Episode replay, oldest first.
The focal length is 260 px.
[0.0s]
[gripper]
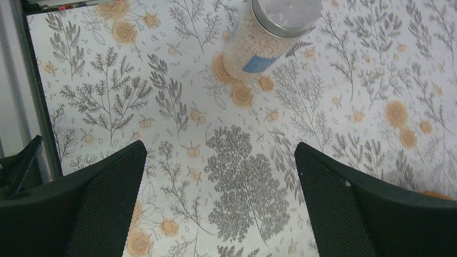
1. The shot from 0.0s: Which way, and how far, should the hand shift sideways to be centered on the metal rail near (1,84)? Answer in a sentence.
Lining my fingers up with the metal rail near (1,84) takes a sideways move of 25.5 cm left.
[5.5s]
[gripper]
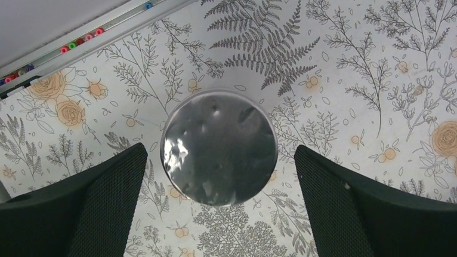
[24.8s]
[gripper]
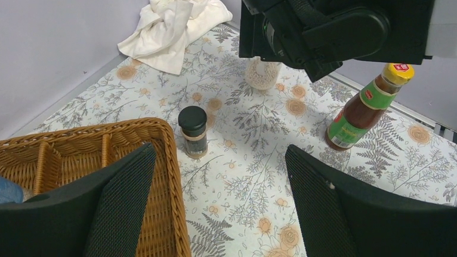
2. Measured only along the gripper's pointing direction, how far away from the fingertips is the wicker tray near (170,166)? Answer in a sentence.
Only counting the approach direction, the wicker tray near (170,166) is forward of the fingertip plane by 9.9 cm.
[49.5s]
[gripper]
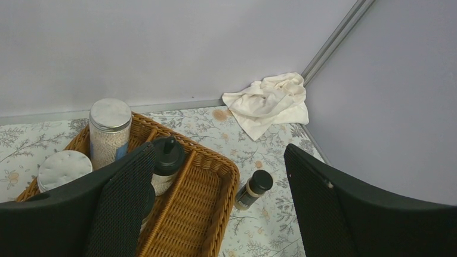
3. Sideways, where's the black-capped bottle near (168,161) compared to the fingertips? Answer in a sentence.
The lateral move that lines the hand up with the black-capped bottle near (168,161) is 8.8 cm left.
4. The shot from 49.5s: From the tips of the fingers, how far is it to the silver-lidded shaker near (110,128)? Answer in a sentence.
The gap between the jaw tips and the silver-lidded shaker near (110,128) is about 26.6 cm.
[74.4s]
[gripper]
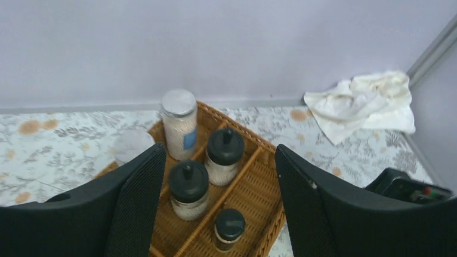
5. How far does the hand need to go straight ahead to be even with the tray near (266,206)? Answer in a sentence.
The axial distance from the jaws to the tray near (266,206) is 9.8 cm.
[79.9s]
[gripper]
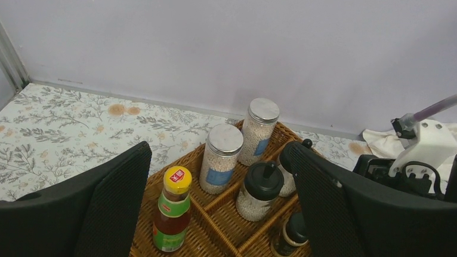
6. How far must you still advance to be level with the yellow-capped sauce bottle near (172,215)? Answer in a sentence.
The forward distance from the fingertips along the gripper's pointing direction to the yellow-capped sauce bottle near (172,215) is 3.1 cm.
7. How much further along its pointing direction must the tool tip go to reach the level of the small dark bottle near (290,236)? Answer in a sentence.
Only counting the approach direction, the small dark bottle near (290,236) is forward of the fingertip plane by 2.6 cm.
